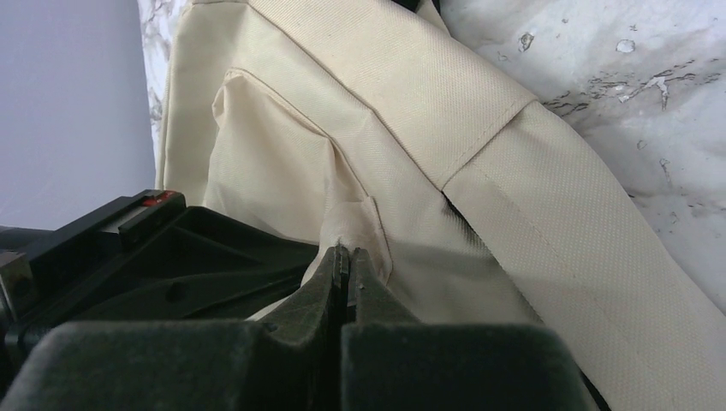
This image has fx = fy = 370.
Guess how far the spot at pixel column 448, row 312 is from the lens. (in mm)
~168 millimeters

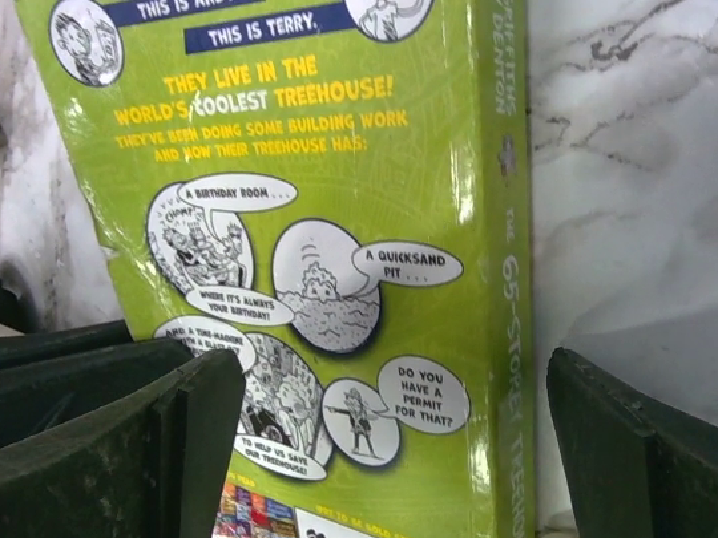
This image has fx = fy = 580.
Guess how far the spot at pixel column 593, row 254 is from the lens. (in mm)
~135 millimeters

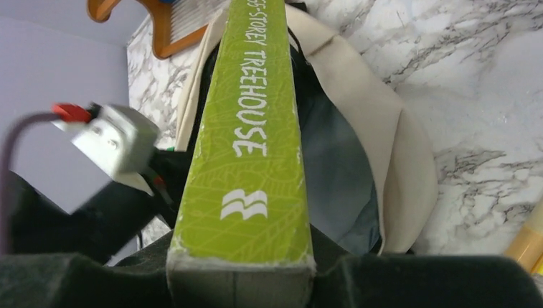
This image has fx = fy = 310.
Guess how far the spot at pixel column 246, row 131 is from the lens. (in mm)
~86 millimeters

